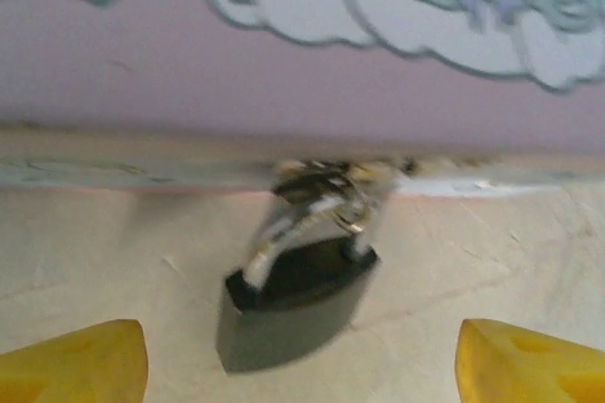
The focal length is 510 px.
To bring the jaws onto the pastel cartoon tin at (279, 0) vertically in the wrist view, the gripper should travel 64 millimeters up.
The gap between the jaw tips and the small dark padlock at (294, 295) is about 11 millimeters.
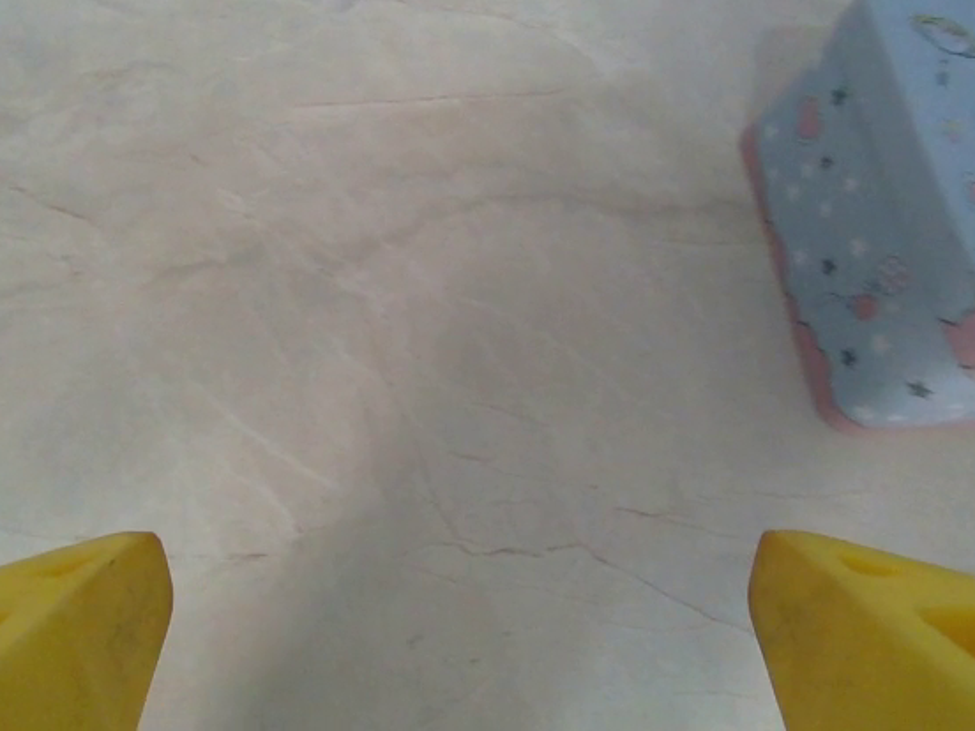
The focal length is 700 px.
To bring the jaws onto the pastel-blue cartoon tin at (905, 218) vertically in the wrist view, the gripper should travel 11 millimeters up.
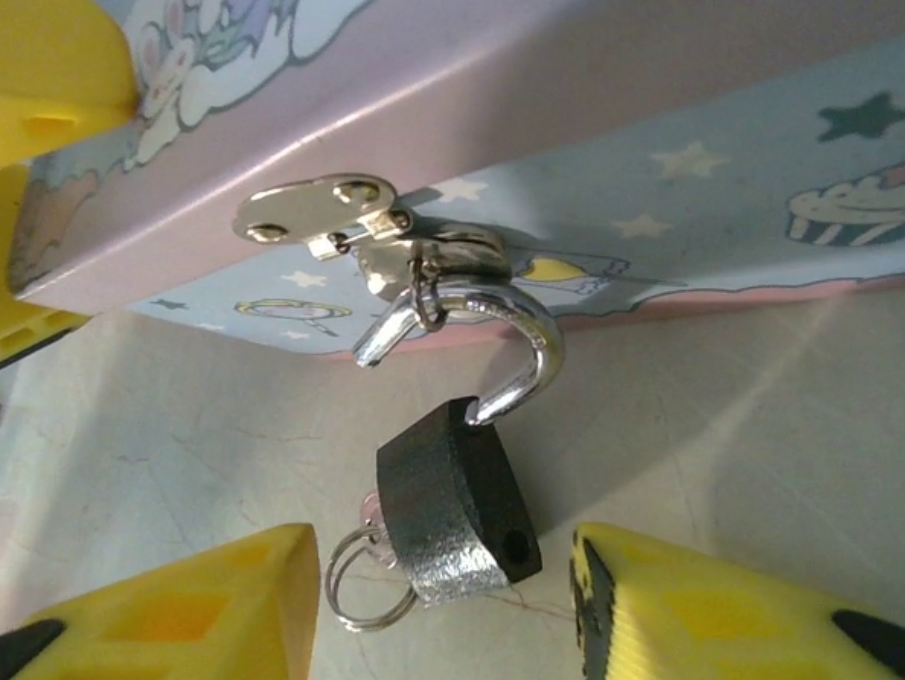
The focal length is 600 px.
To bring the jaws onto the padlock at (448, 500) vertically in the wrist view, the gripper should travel 5 millimeters up.
